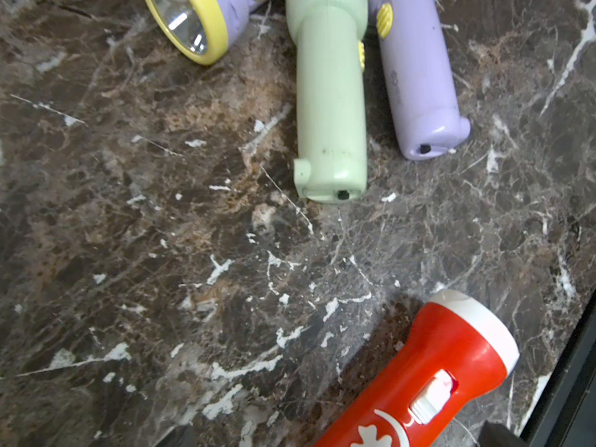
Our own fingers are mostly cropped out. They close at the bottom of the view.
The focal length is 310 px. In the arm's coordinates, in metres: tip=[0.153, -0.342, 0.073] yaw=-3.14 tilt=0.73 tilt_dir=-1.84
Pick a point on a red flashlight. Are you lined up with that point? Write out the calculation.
Red flashlight: at (455, 361)
Spot straight below the gripper: (308, 404)
Gap right in the picture: about 0.058 m
Gap up in the picture: about 0.021 m
Picture right, in the arm's axes = (cos(yaw), sin(yaw)) = (cos(-3.14), sin(-3.14)) = (-1.000, -0.002)
Picture up, in the arm's axes = (-sin(yaw), cos(yaw)) = (0.002, -1.000)
Move = gap right * picture right + gap up * picture up = 0.058 * (-1.000, -0.002) + 0.021 * (0.002, -1.000) = (-0.058, -0.021) m
Target = tip + move = (0.153, -0.342) + (-0.058, -0.021) = (0.095, -0.363) m
Length of the move = sqrt((-0.058)^2 + (-0.021)^2) = 0.062 m
Lined up (within 0.02 m)? 0.062 >= 0.02, so no
